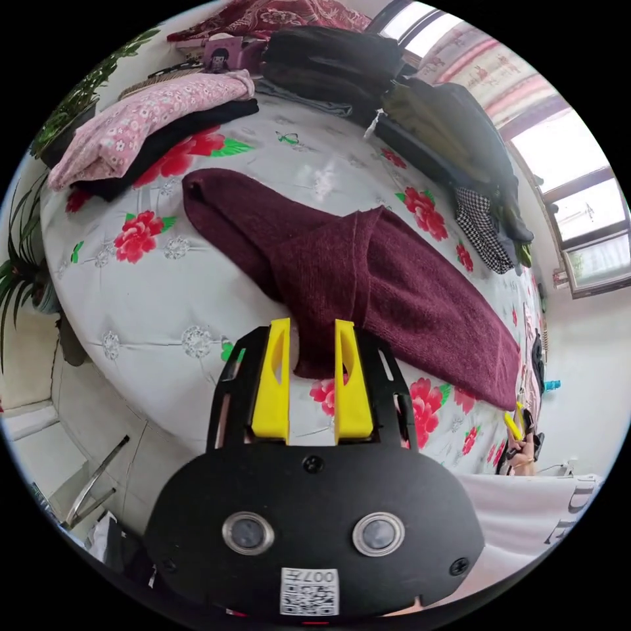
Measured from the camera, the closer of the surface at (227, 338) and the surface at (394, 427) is the surface at (394, 427).
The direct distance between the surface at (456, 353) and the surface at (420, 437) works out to 16.3 cm.
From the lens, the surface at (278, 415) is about 6.6 cm away.
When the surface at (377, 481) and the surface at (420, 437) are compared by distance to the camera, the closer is the surface at (377, 481).
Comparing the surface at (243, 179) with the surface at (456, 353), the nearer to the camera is the surface at (243, 179).
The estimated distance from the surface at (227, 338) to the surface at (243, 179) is 20.9 cm.
